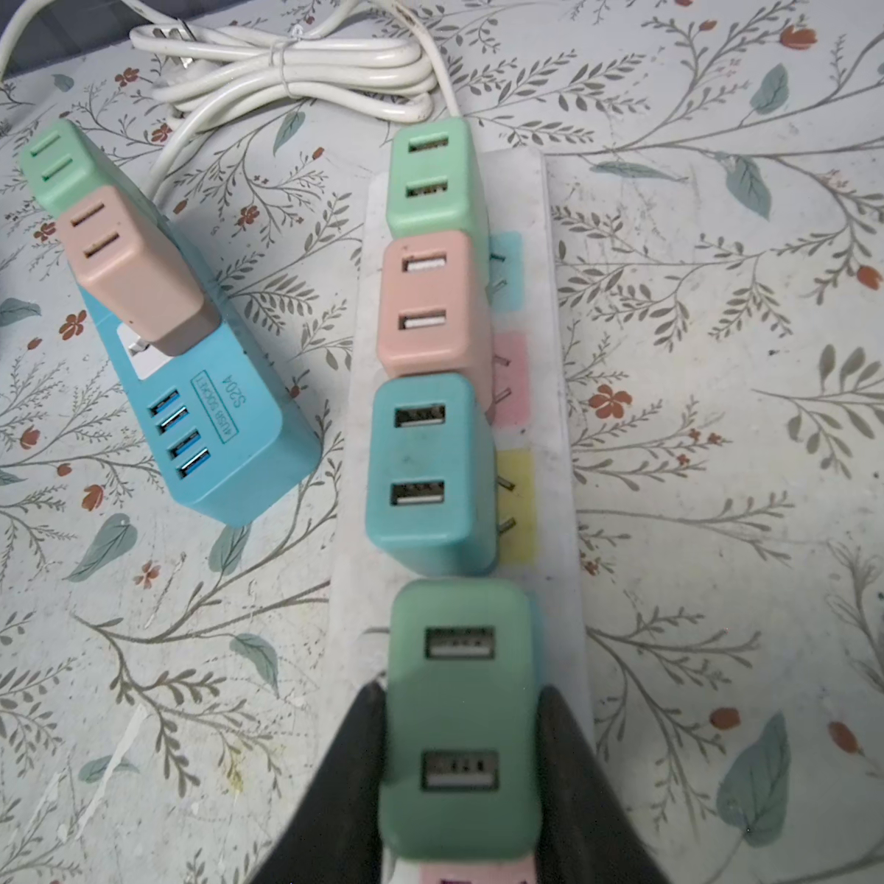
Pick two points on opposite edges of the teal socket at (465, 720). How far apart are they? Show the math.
Physical span ≈ 2.4 cm
Endpoints: (386, 720), (535, 720)
Span in the image = 535 − 386 = 149 px
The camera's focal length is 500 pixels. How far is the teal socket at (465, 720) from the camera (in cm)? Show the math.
Distance from the camera = focal length × physical span ÷ span in the image = 500 × 2.4 ÷ 149 = 8.1 cm
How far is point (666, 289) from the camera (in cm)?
20.4
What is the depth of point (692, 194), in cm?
21.8
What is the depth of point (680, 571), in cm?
16.5
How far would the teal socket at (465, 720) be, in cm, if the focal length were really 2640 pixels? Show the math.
Distance from the camera = focal length × physical span ÷ span in the image = 2640 × 2.4 ÷ 149 = 42.5 cm
